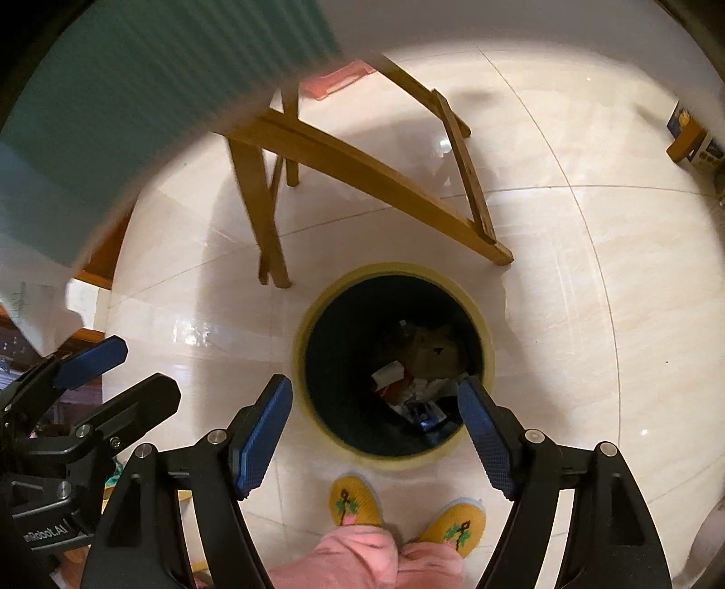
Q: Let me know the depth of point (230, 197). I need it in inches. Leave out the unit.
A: 34.7
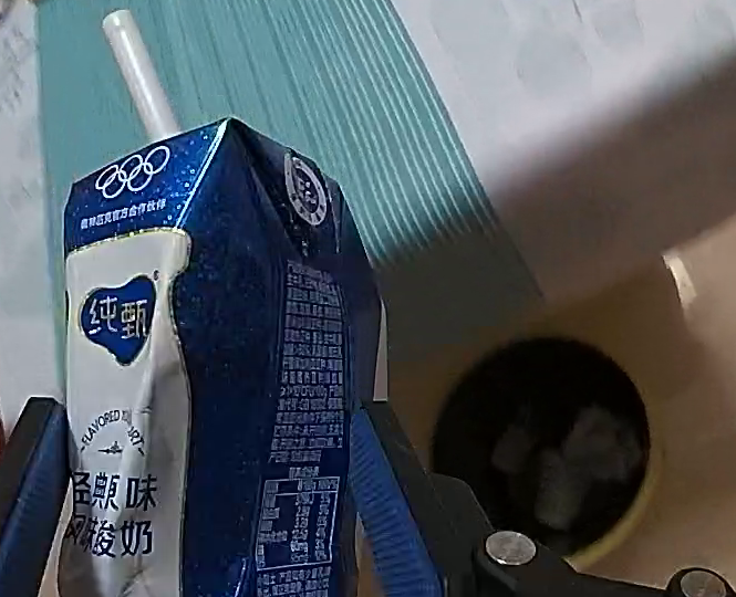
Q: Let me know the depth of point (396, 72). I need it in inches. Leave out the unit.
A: 11.6
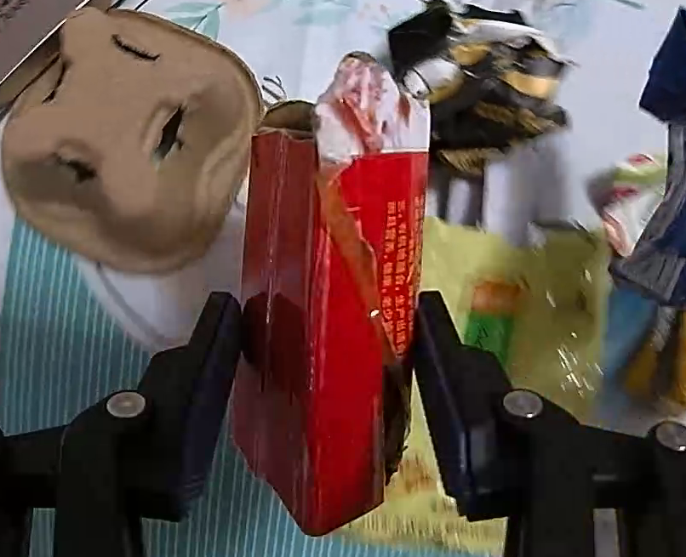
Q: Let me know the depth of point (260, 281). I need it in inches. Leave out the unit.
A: 4.4
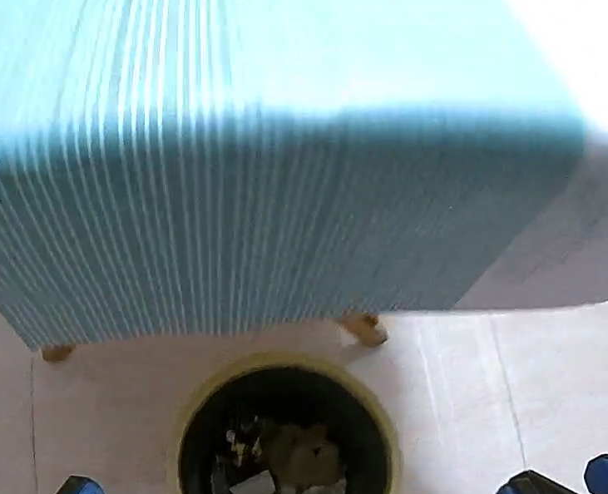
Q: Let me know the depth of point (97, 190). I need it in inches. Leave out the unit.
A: 6.2
